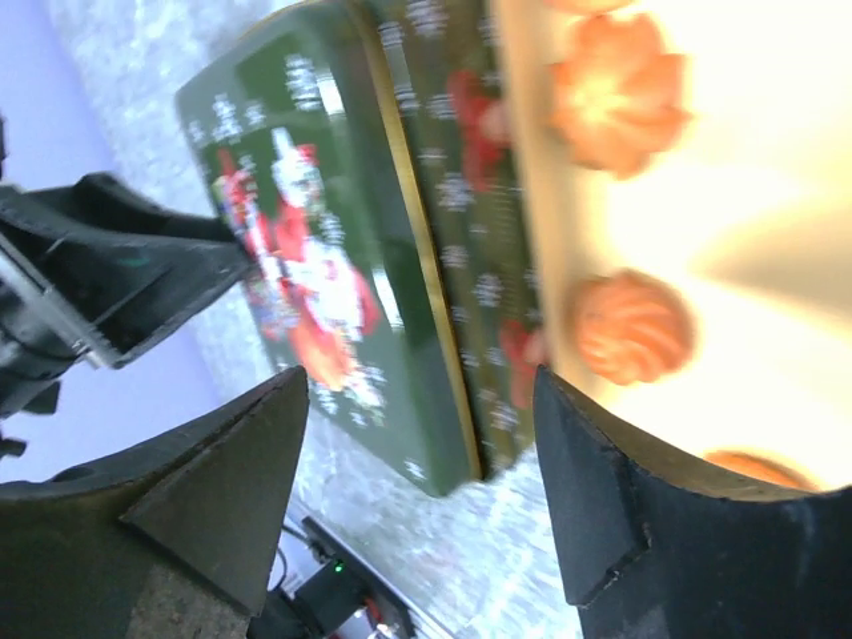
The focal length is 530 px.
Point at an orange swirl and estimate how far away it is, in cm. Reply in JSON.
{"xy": [631, 322], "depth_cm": 17.4}
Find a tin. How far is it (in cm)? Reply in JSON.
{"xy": [290, 123], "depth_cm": 16.5}
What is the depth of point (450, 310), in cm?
17.1
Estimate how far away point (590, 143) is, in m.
0.16
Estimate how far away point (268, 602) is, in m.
0.56
